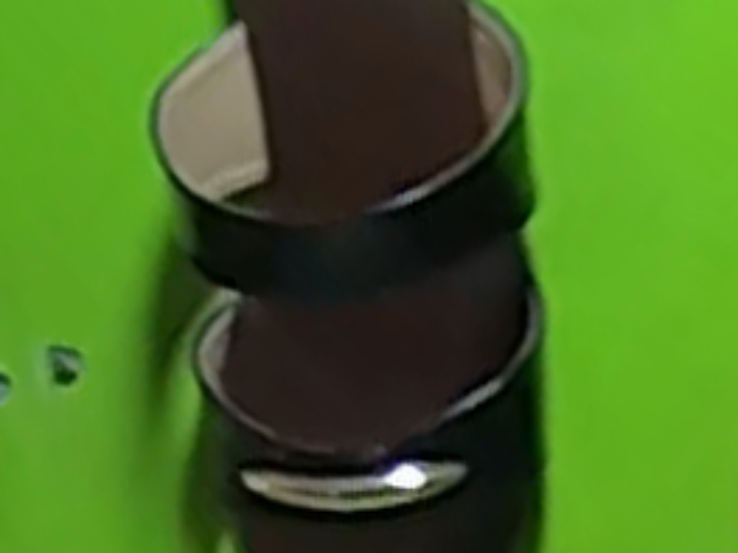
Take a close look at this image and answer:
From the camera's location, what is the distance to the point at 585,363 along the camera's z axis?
1.872ft

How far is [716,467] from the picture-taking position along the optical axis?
1.918 feet

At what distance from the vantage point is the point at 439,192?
50.9cm

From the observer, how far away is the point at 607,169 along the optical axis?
557mm

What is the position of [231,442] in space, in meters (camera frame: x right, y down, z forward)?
(-0.034, 0.042, 0.567)

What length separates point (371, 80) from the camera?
53.6cm

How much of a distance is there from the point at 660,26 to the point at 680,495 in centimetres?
12.5

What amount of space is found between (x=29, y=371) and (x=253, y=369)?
81mm

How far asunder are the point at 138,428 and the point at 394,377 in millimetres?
97

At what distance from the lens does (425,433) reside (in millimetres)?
546

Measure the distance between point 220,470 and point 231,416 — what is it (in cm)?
2.9

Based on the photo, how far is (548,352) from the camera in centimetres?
56.2

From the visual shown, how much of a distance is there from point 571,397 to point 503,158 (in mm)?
84

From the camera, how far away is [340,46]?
1.756 ft

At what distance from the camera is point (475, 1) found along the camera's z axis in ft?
1.715

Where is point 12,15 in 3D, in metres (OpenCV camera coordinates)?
(-0.095, -0.069, 0.598)

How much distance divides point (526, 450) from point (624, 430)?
0.030 metres

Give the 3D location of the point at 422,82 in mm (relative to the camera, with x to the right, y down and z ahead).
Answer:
(13, -46, 531)
